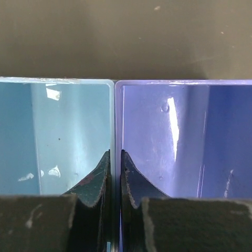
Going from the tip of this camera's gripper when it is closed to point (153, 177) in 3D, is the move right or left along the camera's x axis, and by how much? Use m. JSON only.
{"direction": "right", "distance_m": 0.030}

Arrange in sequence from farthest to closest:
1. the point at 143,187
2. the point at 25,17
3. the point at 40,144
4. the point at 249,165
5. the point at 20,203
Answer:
1. the point at 40,144
2. the point at 25,17
3. the point at 249,165
4. the point at 143,187
5. the point at 20,203

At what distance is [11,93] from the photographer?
0.486ft

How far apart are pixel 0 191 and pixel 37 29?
123 mm

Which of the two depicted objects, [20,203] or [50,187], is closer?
[20,203]

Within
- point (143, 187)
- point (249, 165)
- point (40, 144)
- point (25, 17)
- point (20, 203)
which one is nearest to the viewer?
point (20, 203)

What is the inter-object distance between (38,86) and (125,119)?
0.08 metres

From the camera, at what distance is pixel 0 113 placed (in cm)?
14.0

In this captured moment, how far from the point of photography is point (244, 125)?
129mm

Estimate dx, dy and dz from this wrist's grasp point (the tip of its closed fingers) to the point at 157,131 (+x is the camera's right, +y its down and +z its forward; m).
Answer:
(0.032, -0.017, 0.021)

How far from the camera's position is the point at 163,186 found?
0.591ft

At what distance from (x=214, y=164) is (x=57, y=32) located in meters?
0.16

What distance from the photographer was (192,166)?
6.93 inches

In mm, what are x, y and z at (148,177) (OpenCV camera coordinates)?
(19, 45, 179)

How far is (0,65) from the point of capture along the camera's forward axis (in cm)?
16.1

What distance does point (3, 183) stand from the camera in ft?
0.48

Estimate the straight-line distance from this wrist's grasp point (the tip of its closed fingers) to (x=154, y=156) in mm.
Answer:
40

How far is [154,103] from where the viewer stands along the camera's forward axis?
0.17 metres

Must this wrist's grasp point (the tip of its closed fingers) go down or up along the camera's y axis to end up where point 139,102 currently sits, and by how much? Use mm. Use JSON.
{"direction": "up", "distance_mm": 40}

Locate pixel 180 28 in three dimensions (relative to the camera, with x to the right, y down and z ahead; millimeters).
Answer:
(40, -72, 151)

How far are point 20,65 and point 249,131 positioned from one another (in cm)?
17.0

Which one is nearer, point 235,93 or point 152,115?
point 235,93

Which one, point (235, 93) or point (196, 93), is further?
point (196, 93)

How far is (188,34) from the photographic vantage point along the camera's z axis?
0.498 ft

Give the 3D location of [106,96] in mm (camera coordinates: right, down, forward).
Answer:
(-16, -23, 163)

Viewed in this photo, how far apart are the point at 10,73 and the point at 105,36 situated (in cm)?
8.2

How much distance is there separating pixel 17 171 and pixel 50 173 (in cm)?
3.0
